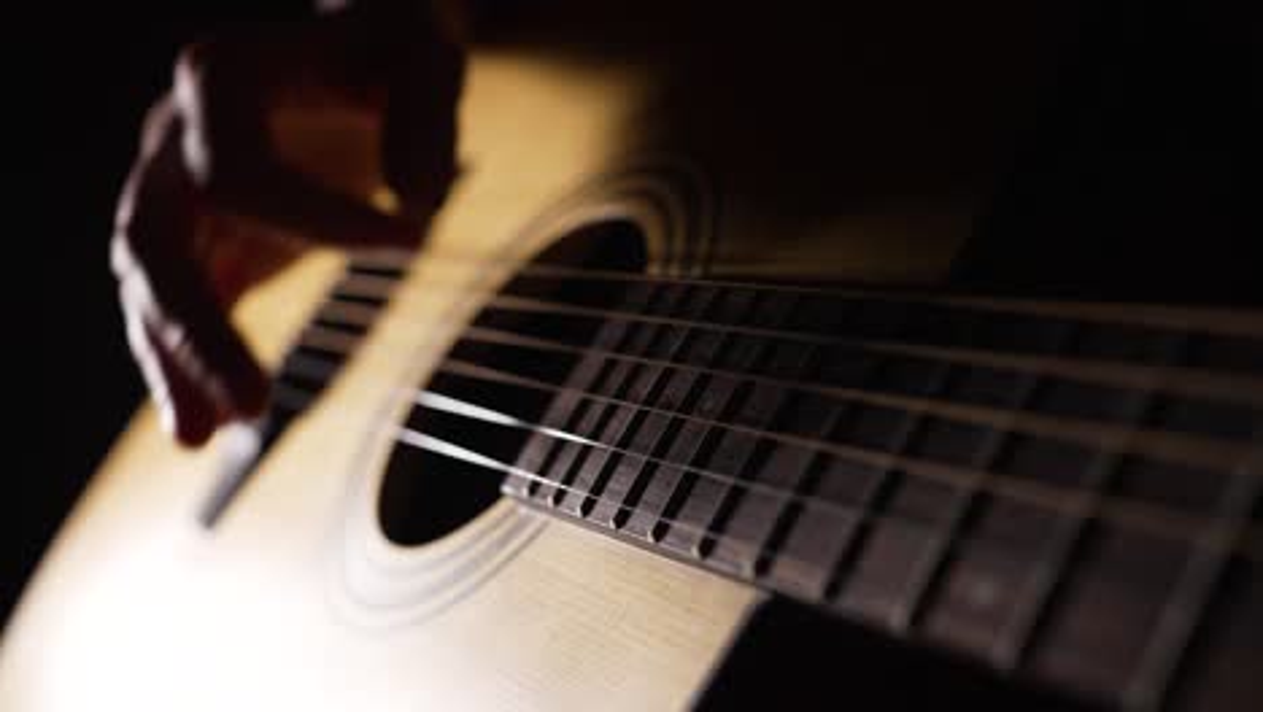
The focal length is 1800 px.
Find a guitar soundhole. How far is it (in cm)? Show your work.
Location: (489, 389)
Edges: (389, 538), (616, 222)
Size in pixels = sqrt((616 - 389)**2 + (538 - 222)**2) = 389 px
Physical size ~ 9.1 cm
Distance from the camera = focal length * physical size / size in pixels = 1800 * 9.1 / 389 = 42.1 cm
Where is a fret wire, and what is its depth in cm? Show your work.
Location: (1072, 543)
Edges: (1002, 667), (1186, 335)
Size in pixels = sqrt((1186 - 1002)**2 + (667 - 335)**2) = 380 px
Physical size ~ 5.4 cm
Distance from the camera = focal length * physical size / size in pixels = 1800 * 5.4 / 380 = 25.6 cm
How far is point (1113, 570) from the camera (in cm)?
25.1
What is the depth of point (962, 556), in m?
0.266
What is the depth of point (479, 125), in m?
0.480
